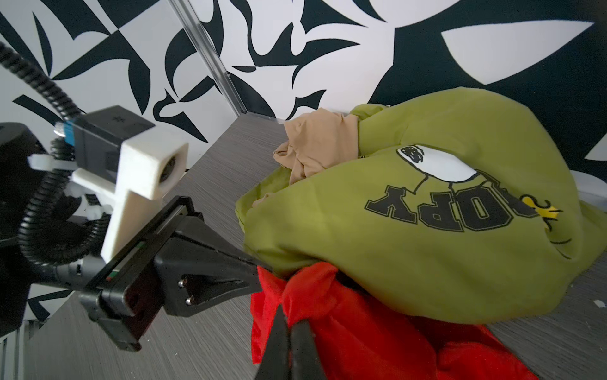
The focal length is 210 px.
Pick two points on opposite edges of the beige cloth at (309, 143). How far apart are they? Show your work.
True size ≈ 16.9 cm
Opposite edges: (274, 158), (357, 125)
Size in the image = sqrt((357 - 274)^2 + (158 - 125)^2) = 89 px
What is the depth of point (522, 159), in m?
0.22
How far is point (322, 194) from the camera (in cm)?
23.5
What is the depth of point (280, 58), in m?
0.46
